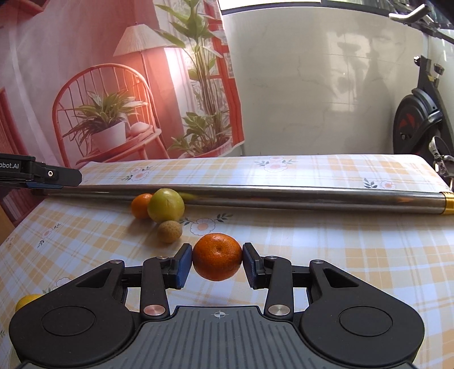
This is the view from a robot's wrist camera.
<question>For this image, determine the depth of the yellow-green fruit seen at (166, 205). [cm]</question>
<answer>24.6 centimetres</answer>
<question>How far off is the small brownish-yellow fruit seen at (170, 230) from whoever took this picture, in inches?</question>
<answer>9.1 inches</answer>
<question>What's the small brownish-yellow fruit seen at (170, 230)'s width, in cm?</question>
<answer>2.9 centimetres</answer>
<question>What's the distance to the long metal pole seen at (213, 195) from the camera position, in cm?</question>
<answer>26.8 centimetres</answer>
